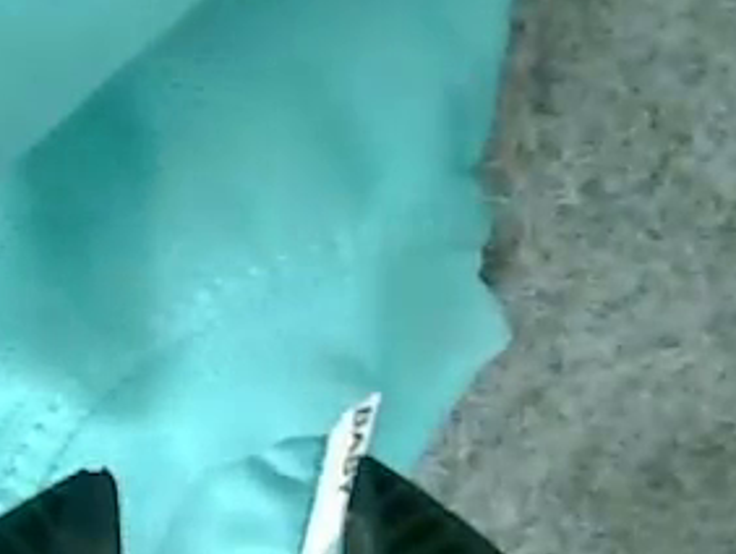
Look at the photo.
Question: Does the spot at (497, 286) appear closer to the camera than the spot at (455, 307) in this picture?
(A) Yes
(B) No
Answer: (B) No

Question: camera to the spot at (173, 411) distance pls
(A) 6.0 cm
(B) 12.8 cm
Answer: (B) 12.8 cm

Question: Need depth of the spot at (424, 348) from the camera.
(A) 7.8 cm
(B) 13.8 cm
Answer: (B) 13.8 cm

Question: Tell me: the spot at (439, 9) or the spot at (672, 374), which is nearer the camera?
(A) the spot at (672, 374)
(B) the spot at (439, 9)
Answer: (B) the spot at (439, 9)

